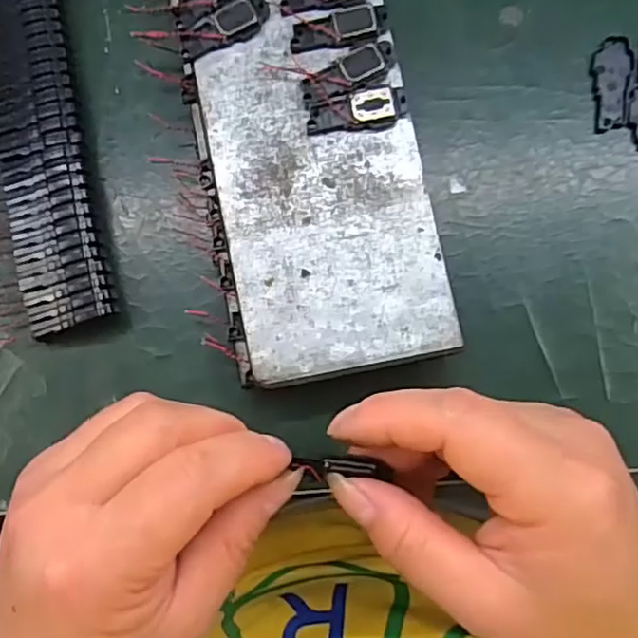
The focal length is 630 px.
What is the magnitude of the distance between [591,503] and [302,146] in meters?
0.160

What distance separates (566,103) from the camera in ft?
0.917

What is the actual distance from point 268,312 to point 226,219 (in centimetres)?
4.0

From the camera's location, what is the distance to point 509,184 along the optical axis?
275mm

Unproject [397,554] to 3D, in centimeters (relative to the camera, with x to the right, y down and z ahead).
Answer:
(2.3, 7.1, 19.2)

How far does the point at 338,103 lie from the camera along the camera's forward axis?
0.818ft

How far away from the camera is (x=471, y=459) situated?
0.176 metres

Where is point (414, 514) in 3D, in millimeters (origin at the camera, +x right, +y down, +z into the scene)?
(29, 59, 193)

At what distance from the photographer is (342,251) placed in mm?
245

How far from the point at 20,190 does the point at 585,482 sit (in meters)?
0.240

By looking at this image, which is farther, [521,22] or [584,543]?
[521,22]

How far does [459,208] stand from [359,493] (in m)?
0.134

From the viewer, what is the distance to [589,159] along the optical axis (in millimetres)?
276

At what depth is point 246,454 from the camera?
18.1 centimetres

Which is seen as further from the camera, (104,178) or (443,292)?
(104,178)

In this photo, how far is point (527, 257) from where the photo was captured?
0.270m

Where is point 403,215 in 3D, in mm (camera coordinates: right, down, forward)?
(31, -39, 246)

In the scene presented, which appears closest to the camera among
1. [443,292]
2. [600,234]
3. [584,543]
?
[584,543]

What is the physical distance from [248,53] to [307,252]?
8.5 cm

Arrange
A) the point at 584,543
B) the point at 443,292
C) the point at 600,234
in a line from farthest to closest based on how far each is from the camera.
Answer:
1. the point at 600,234
2. the point at 443,292
3. the point at 584,543

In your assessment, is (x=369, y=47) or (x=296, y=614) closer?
(x=369, y=47)

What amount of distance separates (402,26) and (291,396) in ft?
0.554

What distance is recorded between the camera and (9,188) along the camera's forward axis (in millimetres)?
267
